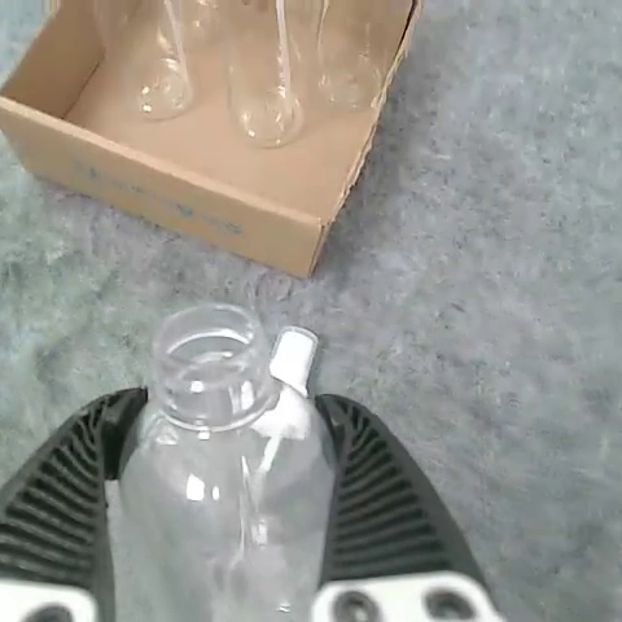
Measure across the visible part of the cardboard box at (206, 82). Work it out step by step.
True span ≈ 16.5 cm
Endpoints: (45, 24), (371, 143)
Apparent span = √((371 - 45)² + (143 - 24)²) = 347 px
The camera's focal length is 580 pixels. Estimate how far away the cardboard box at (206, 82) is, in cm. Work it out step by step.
Depth = focal length · true span / apparent span = 580 · 16.5 / 347 = 27.6 cm
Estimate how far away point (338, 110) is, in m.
0.322
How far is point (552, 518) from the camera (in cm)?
24.0
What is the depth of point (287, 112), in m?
0.323
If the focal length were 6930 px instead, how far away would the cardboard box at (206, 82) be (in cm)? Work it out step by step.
Depth = focal length · true span / apparent span = 6930 · 16.5 / 347 = 329.5 cm
